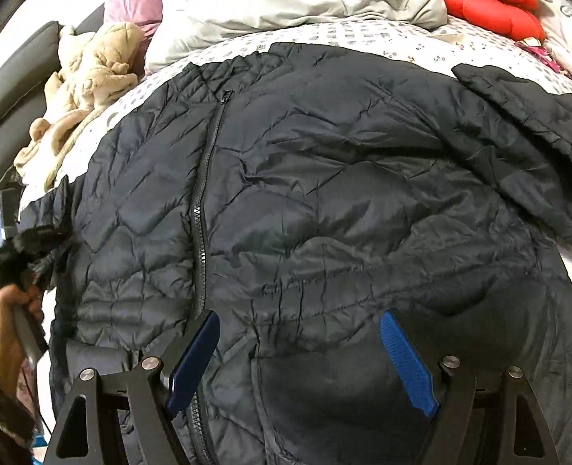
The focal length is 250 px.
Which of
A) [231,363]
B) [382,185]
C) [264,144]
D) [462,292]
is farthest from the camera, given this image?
[264,144]

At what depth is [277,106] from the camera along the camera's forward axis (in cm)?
20.9

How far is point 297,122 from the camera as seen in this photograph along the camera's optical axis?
7.76 inches

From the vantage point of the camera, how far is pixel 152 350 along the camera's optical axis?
0.161 m

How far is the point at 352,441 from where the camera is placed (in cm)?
10.0

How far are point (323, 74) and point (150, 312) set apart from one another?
26.2 centimetres

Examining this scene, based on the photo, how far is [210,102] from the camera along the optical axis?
0.960 ft

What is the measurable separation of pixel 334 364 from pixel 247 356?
5.7 cm

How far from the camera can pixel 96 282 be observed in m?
0.211

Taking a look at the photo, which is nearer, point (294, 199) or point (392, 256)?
point (392, 256)

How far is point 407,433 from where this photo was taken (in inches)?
3.63

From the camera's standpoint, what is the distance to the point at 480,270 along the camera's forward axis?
12.5cm

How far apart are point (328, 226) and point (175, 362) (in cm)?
13.3

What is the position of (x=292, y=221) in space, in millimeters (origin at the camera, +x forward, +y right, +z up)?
(181, 4, 8)

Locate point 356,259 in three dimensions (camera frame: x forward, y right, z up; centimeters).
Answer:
(15.5, 4.5, -1.7)

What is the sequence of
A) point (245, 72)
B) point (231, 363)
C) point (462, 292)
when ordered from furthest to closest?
1. point (245, 72)
2. point (231, 363)
3. point (462, 292)

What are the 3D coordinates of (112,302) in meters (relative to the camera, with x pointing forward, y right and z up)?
(0.195, -0.174, -0.066)

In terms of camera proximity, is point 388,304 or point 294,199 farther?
point 294,199

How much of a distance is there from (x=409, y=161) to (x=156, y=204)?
23.4 centimetres

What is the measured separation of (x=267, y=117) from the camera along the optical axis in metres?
0.212

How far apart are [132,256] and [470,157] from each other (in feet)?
1.016

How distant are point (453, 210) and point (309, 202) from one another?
4.35 inches

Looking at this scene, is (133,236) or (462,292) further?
(133,236)
